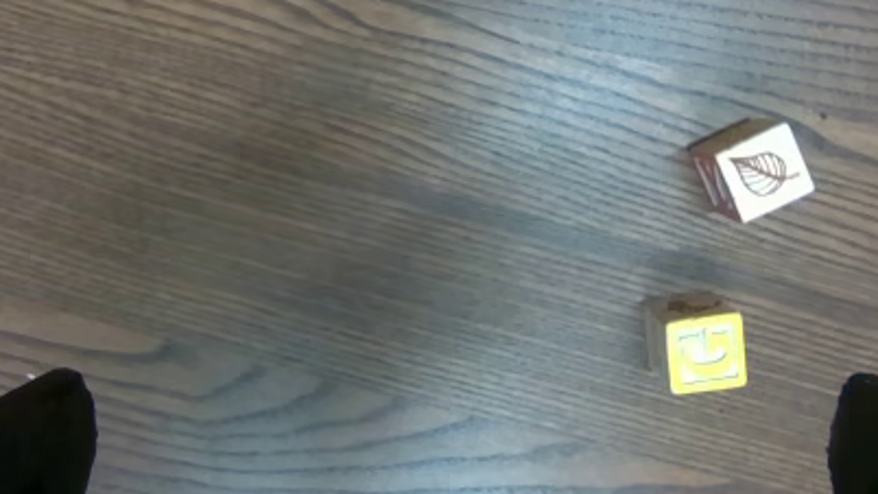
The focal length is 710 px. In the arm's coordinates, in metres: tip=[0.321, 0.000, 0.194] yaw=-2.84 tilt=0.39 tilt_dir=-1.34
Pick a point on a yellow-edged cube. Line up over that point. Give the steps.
Yellow-edged cube: at (695, 335)
Spot straight below the gripper: (437, 211)
Error right in the picture: about 0.100 m
Error up in the picture: about -0.044 m
Picture right, in the arm's axes = (cos(yaw), sin(yaw)) = (cos(-2.84), sin(-2.84)) = (-0.955, -0.297)
Picture up, in the arm's axes = (-sin(yaw), cos(yaw)) = (0.297, -0.955)
Move = error right * picture right + error up * picture up = 0.100 * (-0.955, -0.297) + (-0.044) * (0.297, -0.955) = (-0.109, 0.012) m
Target = tip + move = (0.321, 0.000) + (-0.109, 0.012) = (0.212, 0.012) m
Distance to move = sqrt((-0.109)^2 + 0.012^2) = 0.110 m
Lined up before moving (within 0.02 m)? 0.110 >= 0.02, so no
